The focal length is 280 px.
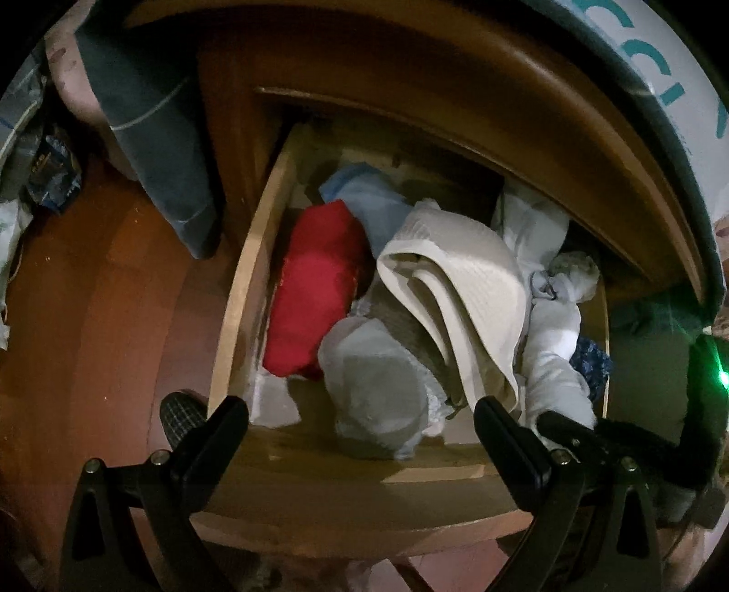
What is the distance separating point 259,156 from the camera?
164mm

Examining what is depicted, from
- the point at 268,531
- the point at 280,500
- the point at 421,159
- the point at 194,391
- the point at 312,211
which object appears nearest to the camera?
the point at 268,531

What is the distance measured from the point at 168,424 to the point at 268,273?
356 mm

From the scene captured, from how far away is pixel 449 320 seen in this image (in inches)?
5.70

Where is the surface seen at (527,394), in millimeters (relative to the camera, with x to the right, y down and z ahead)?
(137, 66, 195)

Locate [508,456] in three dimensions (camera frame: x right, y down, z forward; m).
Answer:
(0.047, 0.045, 0.072)

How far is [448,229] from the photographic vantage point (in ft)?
0.509

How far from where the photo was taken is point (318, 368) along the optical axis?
191mm

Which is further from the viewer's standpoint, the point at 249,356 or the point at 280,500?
the point at 249,356

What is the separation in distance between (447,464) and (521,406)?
0.267ft

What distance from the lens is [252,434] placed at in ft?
0.568

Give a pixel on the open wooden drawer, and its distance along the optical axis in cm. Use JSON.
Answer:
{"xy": [237, 319], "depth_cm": 14.8}

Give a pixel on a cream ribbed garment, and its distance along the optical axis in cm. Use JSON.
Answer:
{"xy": [460, 273], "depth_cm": 14.4}

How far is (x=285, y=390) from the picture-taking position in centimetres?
21.2

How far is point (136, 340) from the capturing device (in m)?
0.420

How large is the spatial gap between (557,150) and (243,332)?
0.689ft

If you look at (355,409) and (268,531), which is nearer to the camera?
(268,531)

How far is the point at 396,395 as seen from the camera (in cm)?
14.0

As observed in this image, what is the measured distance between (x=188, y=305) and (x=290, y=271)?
39.4cm
